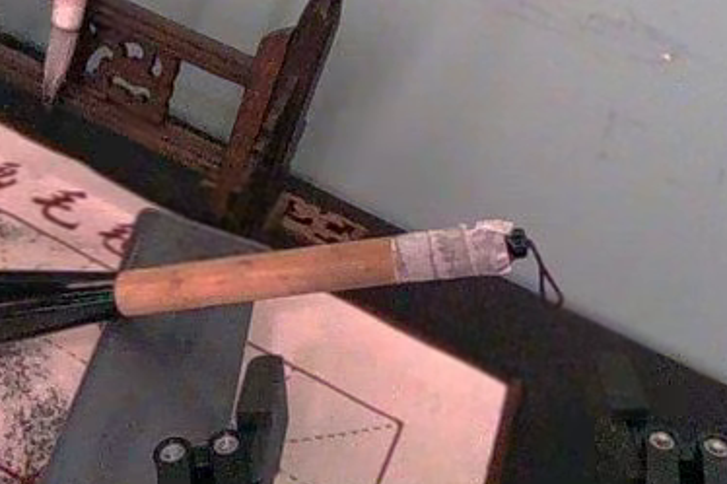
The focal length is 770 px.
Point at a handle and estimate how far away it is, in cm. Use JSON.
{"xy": [461, 251], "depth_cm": 20.5}
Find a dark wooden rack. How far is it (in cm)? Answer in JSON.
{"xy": [133, 53], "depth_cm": 33.4}
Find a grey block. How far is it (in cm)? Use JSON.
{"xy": [164, 374], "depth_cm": 22.1}
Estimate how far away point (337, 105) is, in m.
0.446
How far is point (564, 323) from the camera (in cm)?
42.7
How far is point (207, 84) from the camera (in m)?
0.462
